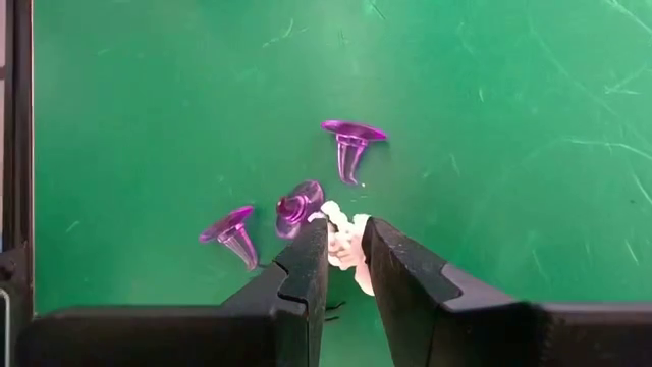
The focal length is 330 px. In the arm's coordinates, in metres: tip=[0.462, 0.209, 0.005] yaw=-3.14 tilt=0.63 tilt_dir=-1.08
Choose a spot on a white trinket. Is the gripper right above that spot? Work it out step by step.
White trinket: at (346, 243)
Where the gripper would land: (356, 239)
Error right in the picture: about -0.003 m
Error up in the picture: about -0.001 m
Picture right, in the arm's axes = (cos(yaw), sin(yaw)) = (cos(-3.14), sin(-3.14)) = (-1.000, -0.002)
Picture up, in the arm's axes = (-sin(yaw), cos(yaw)) = (0.002, -1.000)
Move = error right * picture right + error up * picture up = -0.003 * (-1.000, -0.002) + (-0.001) * (0.002, -1.000) = (0.003, 0.001) m
Target = tip + move = (0.462, 0.209) + (0.003, 0.001) = (0.465, 0.210) m
Length of the move = sqrt(0.003^2 + 0.001^2) = 0.003 m
Lined up (within 0.02 m)? 0.003 < 0.02, so yes
